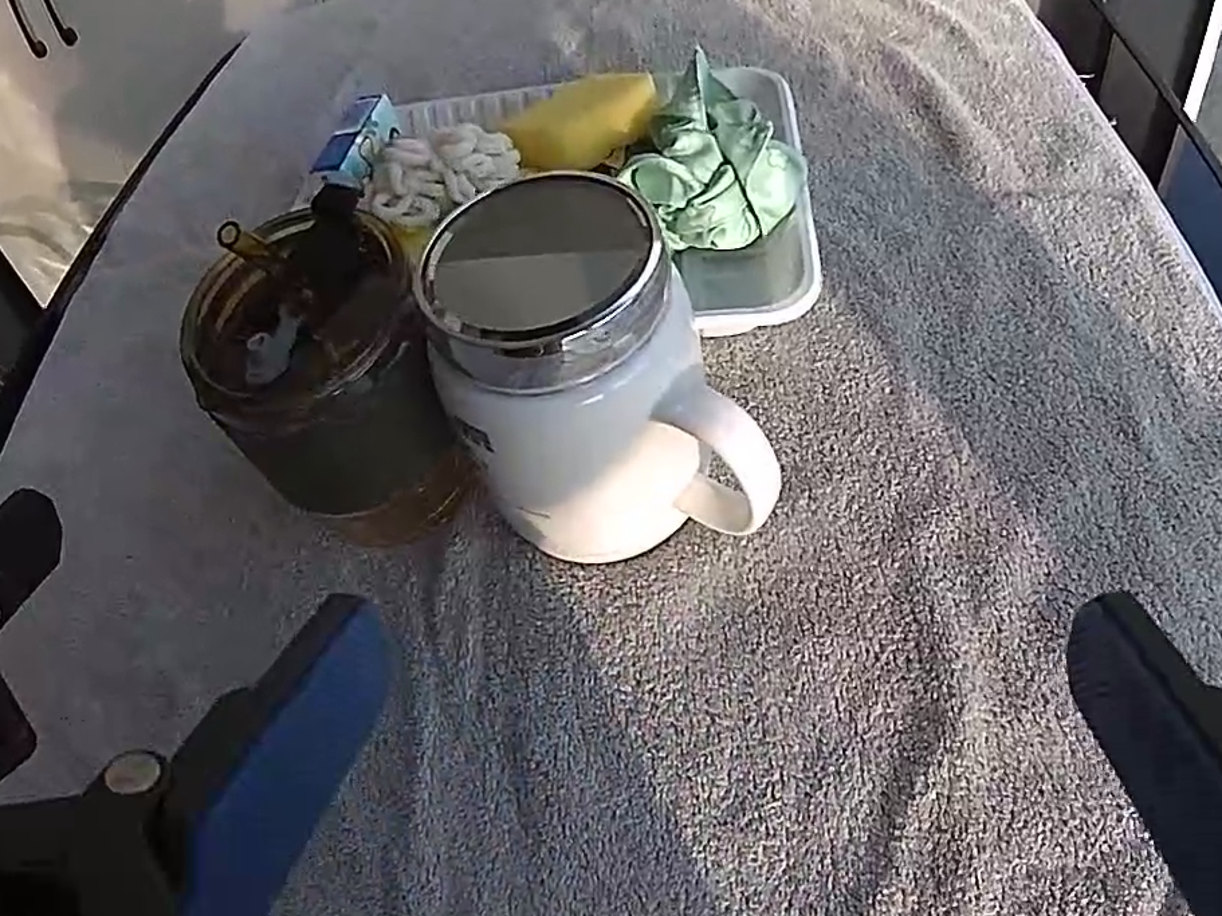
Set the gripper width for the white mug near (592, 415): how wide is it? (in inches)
A grasp on the white mug near (592, 415) requires a jaw opening of about 3 inches.
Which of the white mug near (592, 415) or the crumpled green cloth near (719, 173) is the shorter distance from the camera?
Depth-wise, of the white mug near (592, 415) and the crumpled green cloth near (719, 173), the nearer is the white mug.
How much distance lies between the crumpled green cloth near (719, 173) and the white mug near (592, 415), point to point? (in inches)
The real-world distance between the crumpled green cloth near (719, 173) and the white mug near (592, 415) is approximately 6 inches.
